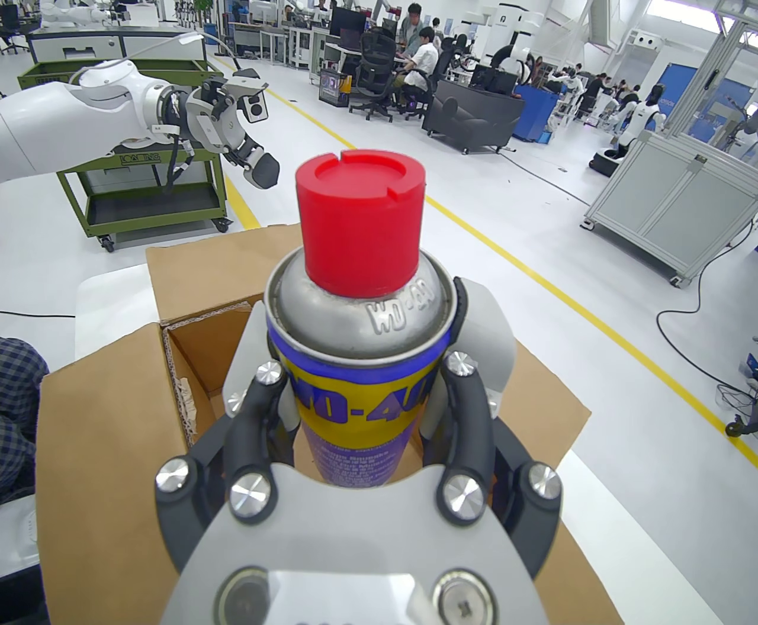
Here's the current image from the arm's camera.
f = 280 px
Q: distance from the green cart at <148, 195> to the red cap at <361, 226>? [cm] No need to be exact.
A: Approximately 185cm.
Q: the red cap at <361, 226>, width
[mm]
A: Approximately 30mm.
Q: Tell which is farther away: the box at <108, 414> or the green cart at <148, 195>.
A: The green cart.
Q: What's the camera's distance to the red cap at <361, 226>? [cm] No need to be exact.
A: Approximately 6cm.
